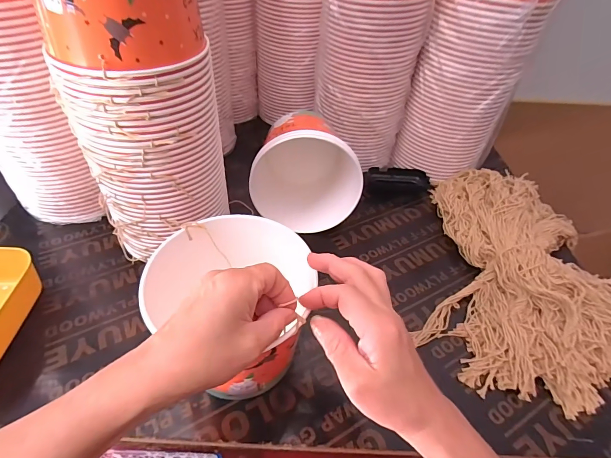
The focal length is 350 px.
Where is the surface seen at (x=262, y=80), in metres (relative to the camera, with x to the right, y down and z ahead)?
(-0.097, -0.332, 0.768)

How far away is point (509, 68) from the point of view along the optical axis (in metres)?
0.53

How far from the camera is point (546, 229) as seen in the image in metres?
0.54

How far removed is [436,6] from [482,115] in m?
0.18

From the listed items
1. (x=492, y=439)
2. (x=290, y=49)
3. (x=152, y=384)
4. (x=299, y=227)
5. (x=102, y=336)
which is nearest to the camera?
(x=152, y=384)

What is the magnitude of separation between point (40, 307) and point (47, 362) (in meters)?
0.09

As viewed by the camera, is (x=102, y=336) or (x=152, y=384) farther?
(x=102, y=336)

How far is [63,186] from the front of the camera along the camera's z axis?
50.1cm

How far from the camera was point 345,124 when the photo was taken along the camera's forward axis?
24.91 inches

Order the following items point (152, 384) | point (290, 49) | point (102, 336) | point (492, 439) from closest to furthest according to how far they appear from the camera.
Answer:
point (152, 384)
point (492, 439)
point (102, 336)
point (290, 49)

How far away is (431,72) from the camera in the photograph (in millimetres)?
573

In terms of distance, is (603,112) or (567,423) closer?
(567,423)

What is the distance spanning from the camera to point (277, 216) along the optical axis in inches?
23.64

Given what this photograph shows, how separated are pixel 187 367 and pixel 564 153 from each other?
163.7 centimetres

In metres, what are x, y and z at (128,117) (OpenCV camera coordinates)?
(-0.174, -0.109, 0.334)

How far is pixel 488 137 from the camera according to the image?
644 millimetres

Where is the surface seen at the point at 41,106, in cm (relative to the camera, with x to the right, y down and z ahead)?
(-33.4, -15.5, 42.5)

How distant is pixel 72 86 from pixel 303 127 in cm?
30.4

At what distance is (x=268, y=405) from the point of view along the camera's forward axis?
37.1 cm

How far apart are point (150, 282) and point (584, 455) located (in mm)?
460

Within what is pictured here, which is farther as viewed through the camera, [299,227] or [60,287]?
[299,227]

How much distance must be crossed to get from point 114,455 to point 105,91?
389mm

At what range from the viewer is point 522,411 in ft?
1.26
